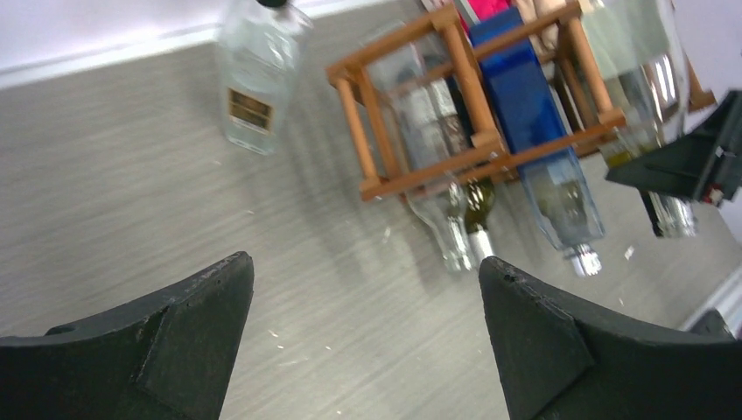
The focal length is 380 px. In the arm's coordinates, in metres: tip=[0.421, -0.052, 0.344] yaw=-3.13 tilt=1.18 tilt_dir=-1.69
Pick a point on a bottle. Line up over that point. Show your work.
Bottle: pixel (266, 28)
Where the gripper would land: (286, 302)
Gap right in the picture ≈ -0.048 m
Gap up in the picture ≈ 0.190 m
Picture right, in the arm's axes = (cos(yaw), sin(yaw)) = (cos(-3.13), sin(-3.13)) = (-1.000, -0.012)
Picture up, in the arm's axes = (-sin(yaw), cos(yaw)) = (0.012, -1.000)
Move = gap right × picture right + gap up × picture up = -0.048 × (-1.000, -0.012) + 0.190 × (0.012, -1.000) = (0.050, -0.189) m
Goal = tip + move = (0.421, -0.052) + (0.050, -0.189) = (0.471, -0.241) m
Length of the move = √(0.050² + (-0.189)²) = 0.196 m
Already lined up (within 0.02 m)? 0.196 ≥ 0.02, so no
